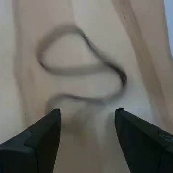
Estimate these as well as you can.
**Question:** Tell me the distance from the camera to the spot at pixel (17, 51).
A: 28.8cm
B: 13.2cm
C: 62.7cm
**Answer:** B: 13.2cm

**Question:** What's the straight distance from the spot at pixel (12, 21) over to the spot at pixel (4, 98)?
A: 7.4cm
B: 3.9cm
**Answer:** A: 7.4cm

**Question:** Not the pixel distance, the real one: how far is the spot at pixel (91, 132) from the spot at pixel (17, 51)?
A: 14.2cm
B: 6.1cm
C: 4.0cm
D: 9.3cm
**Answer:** D: 9.3cm

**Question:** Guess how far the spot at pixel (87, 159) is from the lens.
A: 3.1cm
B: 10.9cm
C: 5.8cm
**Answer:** B: 10.9cm

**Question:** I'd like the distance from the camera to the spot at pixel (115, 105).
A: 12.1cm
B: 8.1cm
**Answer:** A: 12.1cm

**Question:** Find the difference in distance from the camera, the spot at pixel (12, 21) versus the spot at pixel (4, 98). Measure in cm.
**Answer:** 2.1cm

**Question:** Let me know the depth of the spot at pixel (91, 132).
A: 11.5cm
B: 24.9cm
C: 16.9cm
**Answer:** A: 11.5cm

